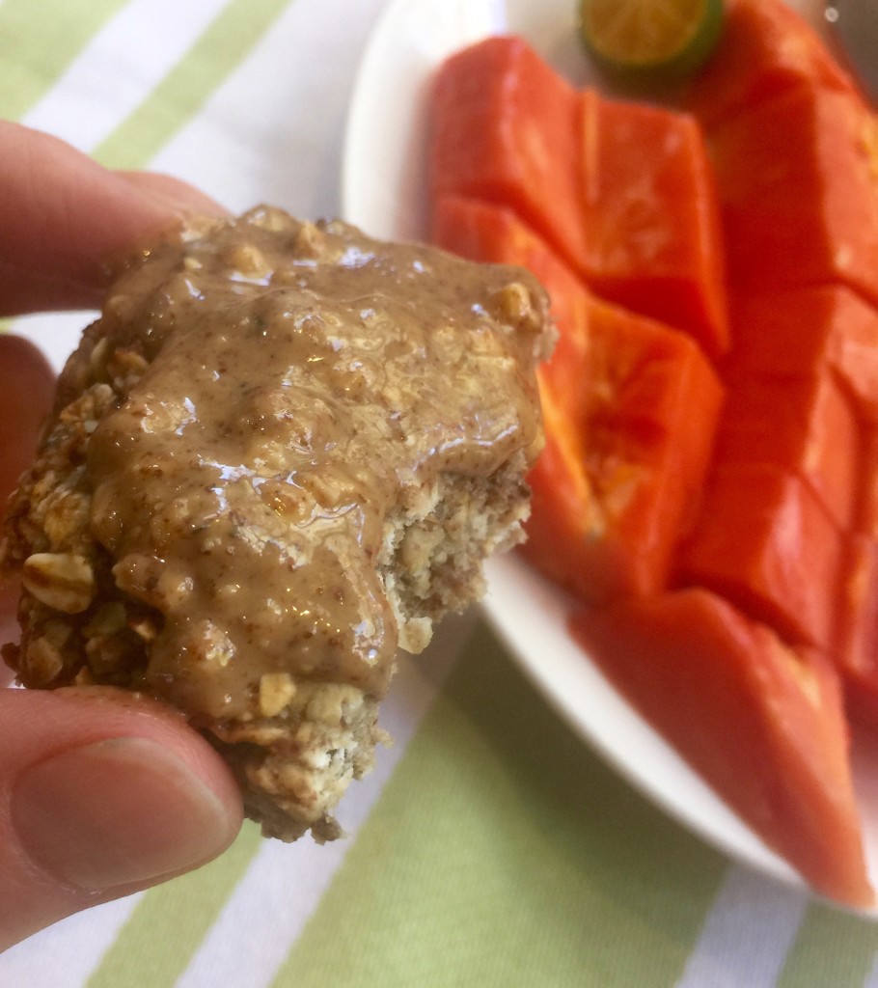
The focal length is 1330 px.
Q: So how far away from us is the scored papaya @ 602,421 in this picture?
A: 7.9 in.
